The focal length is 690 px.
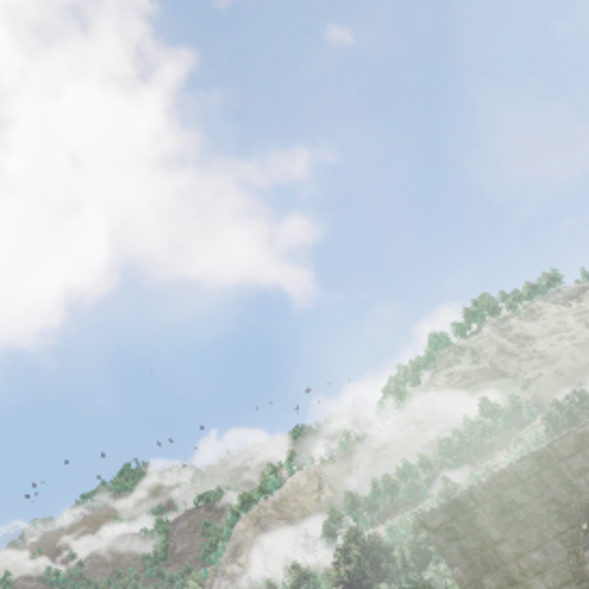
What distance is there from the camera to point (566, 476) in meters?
14.6

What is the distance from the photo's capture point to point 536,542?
14.2 meters

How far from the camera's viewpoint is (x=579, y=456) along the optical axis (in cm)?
1466

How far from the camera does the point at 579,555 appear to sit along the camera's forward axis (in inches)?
548

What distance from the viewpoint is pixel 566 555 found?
13964 millimetres
